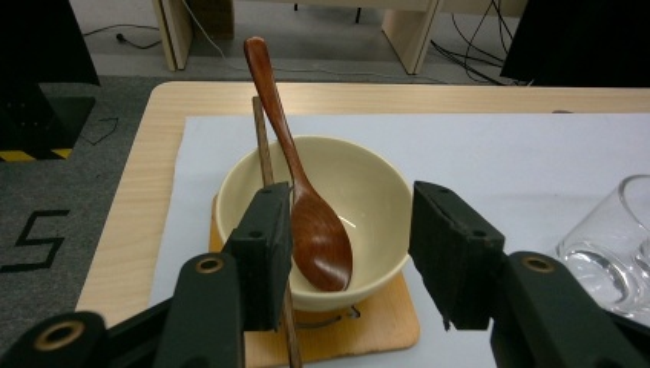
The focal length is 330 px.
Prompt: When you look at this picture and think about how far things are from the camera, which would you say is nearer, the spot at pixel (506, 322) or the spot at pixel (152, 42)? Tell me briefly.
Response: The spot at pixel (506, 322) is closest.

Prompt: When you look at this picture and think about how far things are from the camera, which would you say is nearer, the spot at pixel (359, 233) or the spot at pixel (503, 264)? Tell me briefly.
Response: The spot at pixel (503, 264) is closest.

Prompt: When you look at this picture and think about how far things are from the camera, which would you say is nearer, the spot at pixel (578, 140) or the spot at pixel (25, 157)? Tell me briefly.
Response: The spot at pixel (578, 140) is closest.

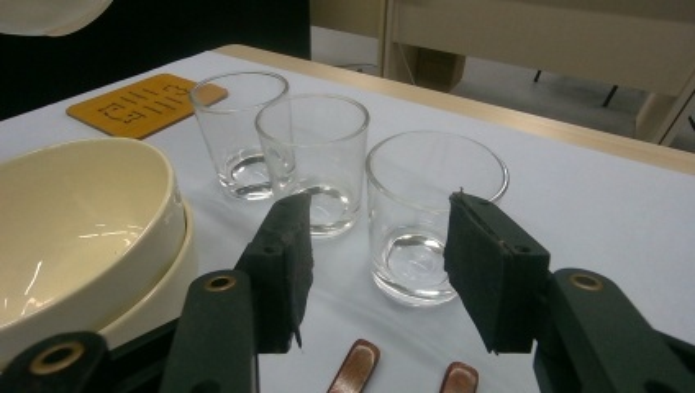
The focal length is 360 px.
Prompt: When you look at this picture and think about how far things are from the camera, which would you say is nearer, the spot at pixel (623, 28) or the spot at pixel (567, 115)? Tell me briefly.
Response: The spot at pixel (623, 28) is closest.

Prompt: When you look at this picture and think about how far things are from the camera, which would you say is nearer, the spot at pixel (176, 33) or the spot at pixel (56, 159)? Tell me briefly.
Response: The spot at pixel (56, 159) is closest.

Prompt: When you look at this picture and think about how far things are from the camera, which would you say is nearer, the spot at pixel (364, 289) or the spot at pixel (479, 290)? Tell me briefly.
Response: The spot at pixel (479, 290) is closest.

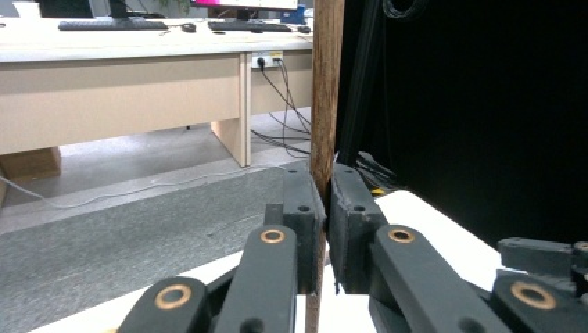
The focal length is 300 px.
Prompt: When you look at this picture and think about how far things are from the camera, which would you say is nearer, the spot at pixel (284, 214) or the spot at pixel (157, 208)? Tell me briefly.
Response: The spot at pixel (284, 214) is closest.

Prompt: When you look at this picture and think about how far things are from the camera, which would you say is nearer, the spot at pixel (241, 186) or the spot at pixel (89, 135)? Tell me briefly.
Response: The spot at pixel (89, 135) is closest.

